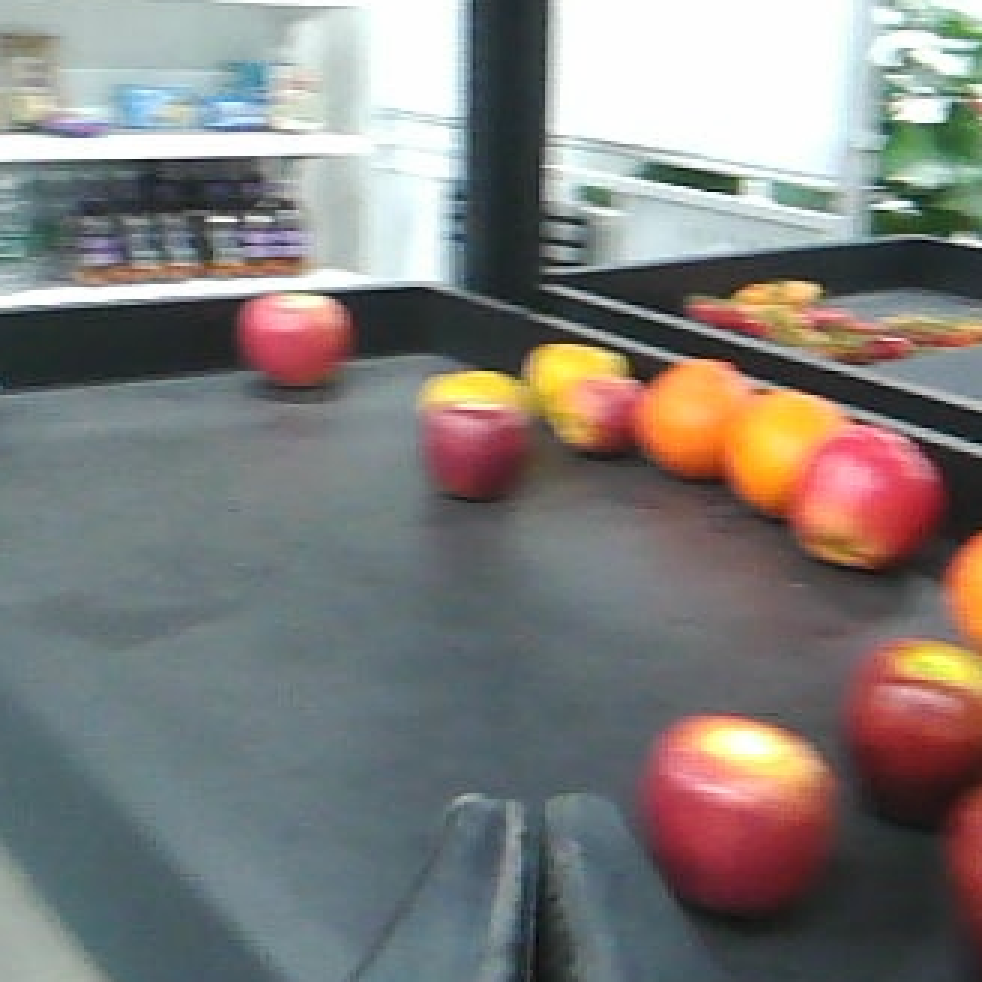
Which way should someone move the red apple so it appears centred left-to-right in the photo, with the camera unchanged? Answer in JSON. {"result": "left"}
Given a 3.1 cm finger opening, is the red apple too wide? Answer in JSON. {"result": true}
